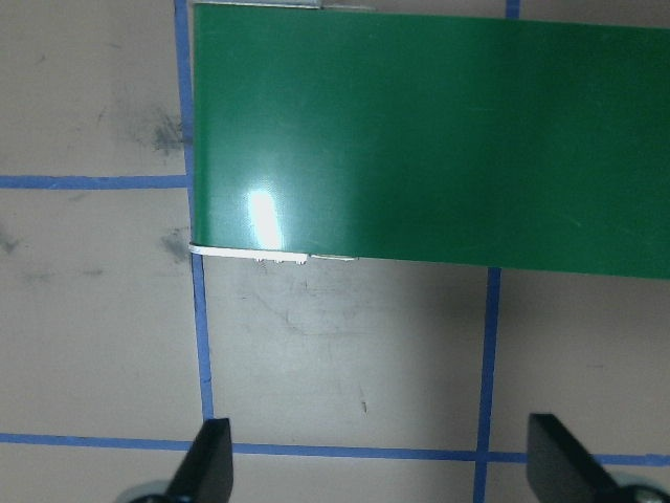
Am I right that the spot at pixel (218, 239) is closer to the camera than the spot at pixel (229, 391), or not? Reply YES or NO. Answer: YES
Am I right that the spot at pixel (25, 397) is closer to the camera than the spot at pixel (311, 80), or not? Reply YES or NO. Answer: NO
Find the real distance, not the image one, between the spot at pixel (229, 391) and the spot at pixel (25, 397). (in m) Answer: Best guess: 0.190 meters.
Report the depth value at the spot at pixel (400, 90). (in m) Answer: Estimated at 0.298 meters.
